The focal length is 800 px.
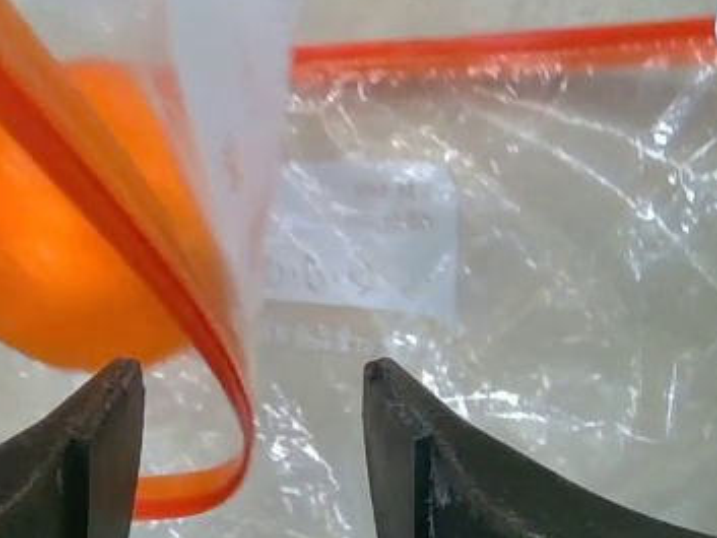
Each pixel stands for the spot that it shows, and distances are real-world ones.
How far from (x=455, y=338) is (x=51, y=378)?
176mm

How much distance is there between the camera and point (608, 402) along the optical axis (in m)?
0.251

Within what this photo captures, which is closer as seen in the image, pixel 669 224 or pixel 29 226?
pixel 29 226

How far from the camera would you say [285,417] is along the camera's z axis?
289mm

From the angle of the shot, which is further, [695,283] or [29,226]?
[695,283]

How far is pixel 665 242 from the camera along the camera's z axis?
25.0 centimetres

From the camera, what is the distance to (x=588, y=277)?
0.257 metres

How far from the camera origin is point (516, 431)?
0.260 m

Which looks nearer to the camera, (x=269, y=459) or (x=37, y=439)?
(x=37, y=439)

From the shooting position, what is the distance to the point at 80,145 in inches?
4.92

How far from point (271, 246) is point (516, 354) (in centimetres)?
9.7

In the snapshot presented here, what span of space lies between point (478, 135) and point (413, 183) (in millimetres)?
27

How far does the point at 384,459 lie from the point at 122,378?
44mm

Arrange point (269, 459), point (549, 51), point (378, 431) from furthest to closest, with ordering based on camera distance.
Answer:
1. point (269, 459)
2. point (549, 51)
3. point (378, 431)

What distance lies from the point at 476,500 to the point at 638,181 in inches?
7.55

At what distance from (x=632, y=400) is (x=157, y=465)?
17.5 centimetres

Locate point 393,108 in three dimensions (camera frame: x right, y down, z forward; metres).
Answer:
(0.011, -0.056, 0.285)

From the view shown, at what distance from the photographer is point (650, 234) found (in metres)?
0.251

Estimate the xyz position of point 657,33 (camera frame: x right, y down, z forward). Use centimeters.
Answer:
(9.0, -7.1, 25.6)

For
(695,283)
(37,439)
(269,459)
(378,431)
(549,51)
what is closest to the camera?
(37,439)

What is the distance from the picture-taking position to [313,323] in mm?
288

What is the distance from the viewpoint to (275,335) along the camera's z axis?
0.293m

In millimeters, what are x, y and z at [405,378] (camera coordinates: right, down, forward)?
(7, 18, 132)
